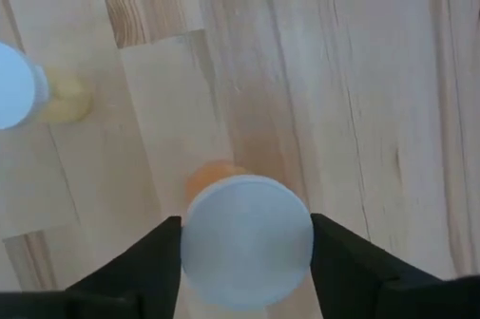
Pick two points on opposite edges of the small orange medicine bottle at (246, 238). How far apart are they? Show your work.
True size ≈ 4.6 cm
Endpoints: (241, 308), (252, 175)
Apparent size = √((252 - 241)² + (308 - 175)²) = 133 px
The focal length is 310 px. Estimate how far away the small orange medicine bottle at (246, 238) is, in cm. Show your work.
Distance = focal length · true size / apparent size = 310 · 4.6 / 133 = 10.7 cm
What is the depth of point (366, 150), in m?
0.162
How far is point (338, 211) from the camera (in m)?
0.168
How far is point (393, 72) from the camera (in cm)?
15.5
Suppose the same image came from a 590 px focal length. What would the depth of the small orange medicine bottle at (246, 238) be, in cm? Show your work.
Distance = focal length · true size / apparent size = 590 · 4.6 / 133 = 20.4 cm
